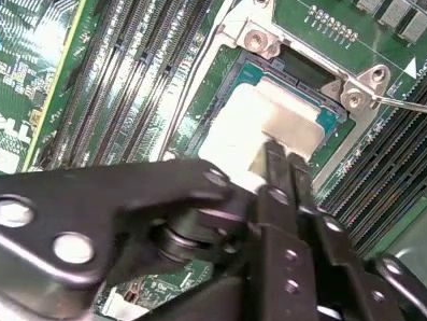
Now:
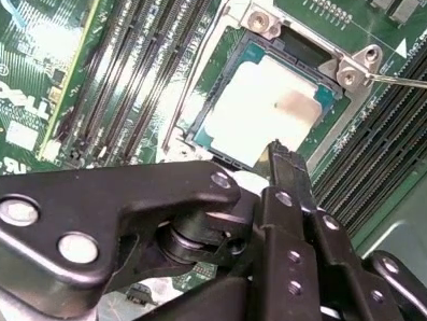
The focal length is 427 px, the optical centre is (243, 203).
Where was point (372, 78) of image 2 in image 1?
[379, 100]
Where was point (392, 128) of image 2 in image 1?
[399, 153]
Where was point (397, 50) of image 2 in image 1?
[406, 69]
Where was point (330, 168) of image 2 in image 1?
[334, 193]
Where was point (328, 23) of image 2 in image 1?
[332, 41]
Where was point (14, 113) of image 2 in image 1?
out of view
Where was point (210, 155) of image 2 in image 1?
hidden
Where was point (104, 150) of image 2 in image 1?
hidden
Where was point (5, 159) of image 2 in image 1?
out of view
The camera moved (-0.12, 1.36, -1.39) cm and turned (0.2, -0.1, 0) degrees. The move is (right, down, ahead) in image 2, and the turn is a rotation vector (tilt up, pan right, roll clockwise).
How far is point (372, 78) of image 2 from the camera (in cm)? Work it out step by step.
In image 1: (379, 100)
Lens distortion: small
Corrected for the turn = (379, 100) rotated by (-0.2, 0.1, 0) degrees = (380, 102)
Shift in y = 102 − 78 = 24 px
Pixels from centre = 102 − 203 = -101 px
Depth = (focal length × move down − pixels from centre × move ahead) / shift = (427 × 1.36 − (-101) × (-1.39)) / 24 = (580.72 − 140.39) / 24 = 440.33 / 24 = 18.3 cm
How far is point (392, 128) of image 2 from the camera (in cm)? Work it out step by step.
In image 1: (399, 153)
Lens distortion: small
Corrected for the turn = (399, 153) rotated by (-0.2, 0.1, 0) degrees = (400, 154)
Shift in y = 154 − 128 = 26 px
Pixels from centre = 154 − 203 = -49 px
Depth = (focal length × move down − pixels from centre × move ahead) / shift = (427 × 1.36 − (-49) × (-1.39)) / 26 = (580.72 − 68.11) / 26 = 512.61 / 26 = 19.7 cm
